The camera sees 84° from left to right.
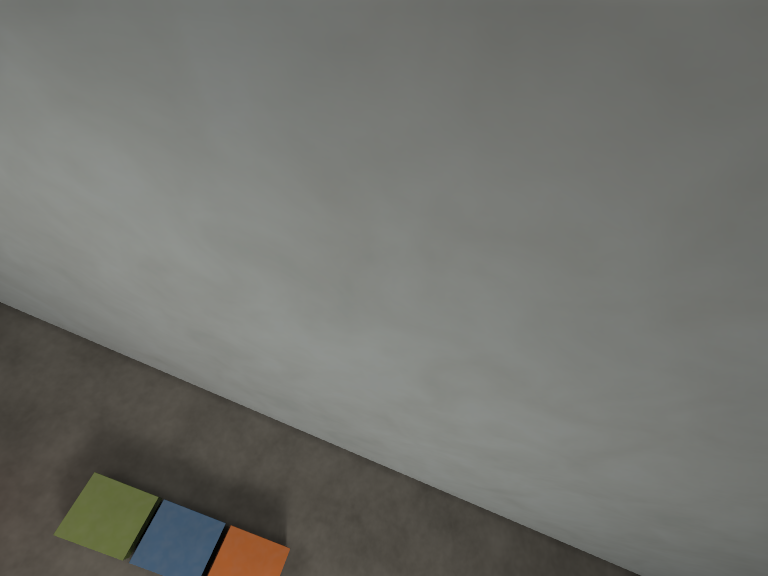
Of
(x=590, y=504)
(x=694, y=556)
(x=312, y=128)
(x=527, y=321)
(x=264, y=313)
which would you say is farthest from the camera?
(x=694, y=556)

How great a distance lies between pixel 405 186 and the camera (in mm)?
824

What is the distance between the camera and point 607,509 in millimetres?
2094

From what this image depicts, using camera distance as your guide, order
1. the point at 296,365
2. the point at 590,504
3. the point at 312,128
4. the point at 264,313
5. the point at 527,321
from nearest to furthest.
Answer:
the point at 312,128
the point at 527,321
the point at 264,313
the point at 296,365
the point at 590,504

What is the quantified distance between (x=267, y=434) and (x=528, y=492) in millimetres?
1598

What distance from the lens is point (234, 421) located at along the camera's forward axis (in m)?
2.717

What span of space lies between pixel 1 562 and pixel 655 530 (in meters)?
3.227

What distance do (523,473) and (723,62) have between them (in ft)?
6.396

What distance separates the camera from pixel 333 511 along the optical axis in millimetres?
2672

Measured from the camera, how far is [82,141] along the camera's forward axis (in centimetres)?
103.3

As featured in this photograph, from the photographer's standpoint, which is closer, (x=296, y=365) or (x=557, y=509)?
(x=296, y=365)

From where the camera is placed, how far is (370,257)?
3.425ft

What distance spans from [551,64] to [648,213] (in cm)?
30.7

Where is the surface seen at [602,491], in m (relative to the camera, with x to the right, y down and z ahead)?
(0.972, 0.905, 1.901)

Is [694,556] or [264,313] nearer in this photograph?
[264,313]

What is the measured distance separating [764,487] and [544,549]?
2022mm

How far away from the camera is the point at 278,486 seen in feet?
8.643

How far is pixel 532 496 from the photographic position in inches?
91.94

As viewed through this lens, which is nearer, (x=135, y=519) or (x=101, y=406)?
(x=135, y=519)

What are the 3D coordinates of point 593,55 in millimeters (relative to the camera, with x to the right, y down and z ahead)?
(268, -297, 546)

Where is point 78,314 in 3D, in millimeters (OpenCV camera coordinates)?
(-1621, 141, 2267)

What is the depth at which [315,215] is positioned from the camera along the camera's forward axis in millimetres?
981

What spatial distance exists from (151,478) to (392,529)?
1487 mm
